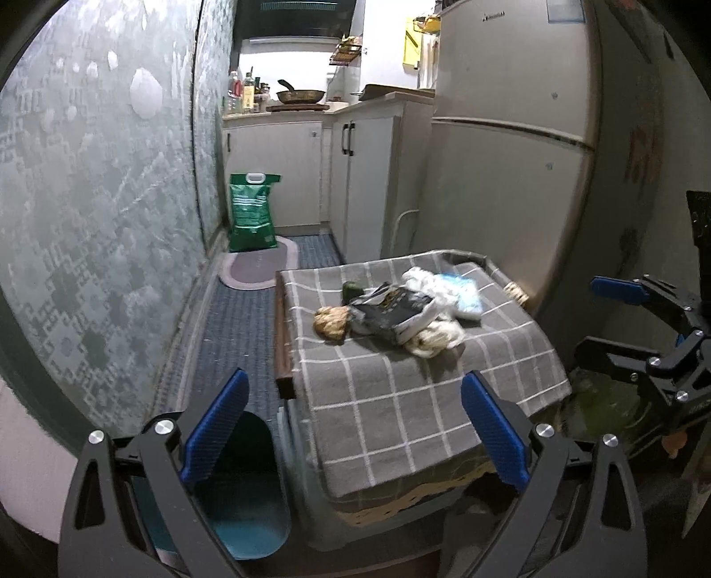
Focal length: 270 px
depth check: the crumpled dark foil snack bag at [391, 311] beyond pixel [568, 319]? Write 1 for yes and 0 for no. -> 0
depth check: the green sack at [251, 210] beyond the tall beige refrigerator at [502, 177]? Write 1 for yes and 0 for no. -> 1
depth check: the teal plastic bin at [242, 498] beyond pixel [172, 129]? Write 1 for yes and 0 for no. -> 0
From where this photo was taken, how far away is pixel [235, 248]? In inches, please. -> That's 52.7 inches.
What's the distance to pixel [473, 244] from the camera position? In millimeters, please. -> 439 millimeters or so.
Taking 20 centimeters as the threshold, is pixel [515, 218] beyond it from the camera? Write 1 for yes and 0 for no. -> 1
